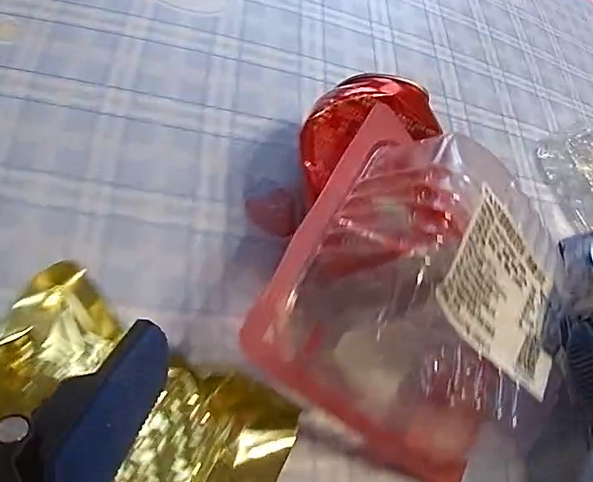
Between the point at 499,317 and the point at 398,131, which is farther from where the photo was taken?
the point at 398,131

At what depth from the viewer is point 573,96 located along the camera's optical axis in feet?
1.257

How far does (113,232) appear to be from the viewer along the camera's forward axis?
0.654ft

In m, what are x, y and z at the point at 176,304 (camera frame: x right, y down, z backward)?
(-0.049, 0.026, -0.199)

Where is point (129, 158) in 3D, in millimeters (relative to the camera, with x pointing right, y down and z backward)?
(-75, -35, -214)

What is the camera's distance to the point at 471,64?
33.7 centimetres

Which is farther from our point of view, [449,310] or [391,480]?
[391,480]

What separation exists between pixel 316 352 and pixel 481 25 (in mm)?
327

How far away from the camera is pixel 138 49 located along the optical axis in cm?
23.5

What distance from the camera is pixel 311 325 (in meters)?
0.164

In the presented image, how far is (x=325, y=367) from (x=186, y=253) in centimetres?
7.9

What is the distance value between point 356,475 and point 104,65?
0.221m

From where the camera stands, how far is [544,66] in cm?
38.1

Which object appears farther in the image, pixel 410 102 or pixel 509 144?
pixel 509 144

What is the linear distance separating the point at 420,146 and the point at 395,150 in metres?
0.011

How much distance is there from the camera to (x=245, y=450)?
0.173 m

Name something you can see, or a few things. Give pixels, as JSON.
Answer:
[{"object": "gold foil pouch", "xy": [142, 449]}, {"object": "red-rimmed clear tray", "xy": [404, 300]}]

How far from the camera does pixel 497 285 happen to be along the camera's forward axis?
0.170 m
